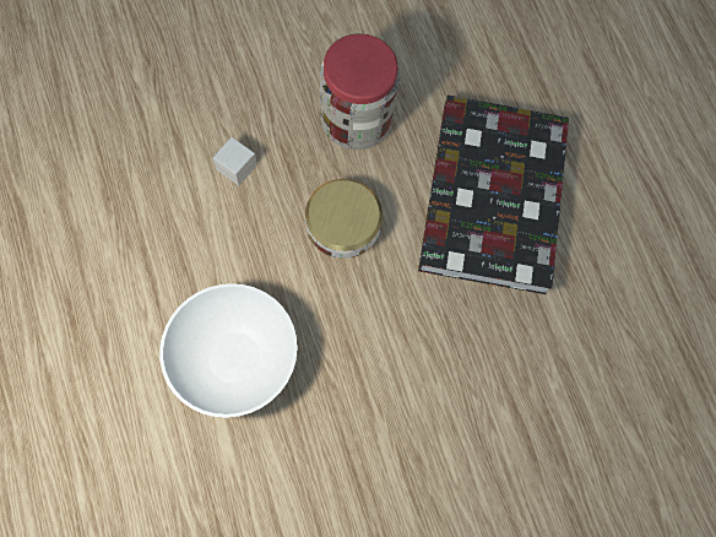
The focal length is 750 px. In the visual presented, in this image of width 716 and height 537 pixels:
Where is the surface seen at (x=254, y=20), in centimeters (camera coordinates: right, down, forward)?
(-12.7, -30.6, 93.2)

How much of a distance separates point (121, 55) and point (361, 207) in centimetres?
35.0

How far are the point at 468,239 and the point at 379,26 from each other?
0.305 meters

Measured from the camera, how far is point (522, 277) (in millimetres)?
823

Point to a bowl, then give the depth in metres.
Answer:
[228,350], 0.805 metres

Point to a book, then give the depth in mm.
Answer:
(495, 195), 851 mm

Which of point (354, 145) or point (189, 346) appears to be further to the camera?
point (354, 145)

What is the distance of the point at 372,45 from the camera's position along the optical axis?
2.601ft

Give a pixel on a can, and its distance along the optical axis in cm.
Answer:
[343,218], 82.2 cm

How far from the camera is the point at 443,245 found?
0.830m

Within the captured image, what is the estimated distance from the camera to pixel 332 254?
0.832 m

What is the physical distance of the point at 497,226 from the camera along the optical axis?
84.0 centimetres

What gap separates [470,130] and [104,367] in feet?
1.578

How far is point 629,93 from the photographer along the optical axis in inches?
36.50

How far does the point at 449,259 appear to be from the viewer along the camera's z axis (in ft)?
2.708

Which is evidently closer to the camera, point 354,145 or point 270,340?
point 270,340

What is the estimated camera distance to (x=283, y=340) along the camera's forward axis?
0.789 meters

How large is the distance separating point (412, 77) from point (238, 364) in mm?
404

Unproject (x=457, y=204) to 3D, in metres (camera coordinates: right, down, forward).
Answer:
(0.113, -0.073, 0.846)

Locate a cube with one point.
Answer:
[234,161]
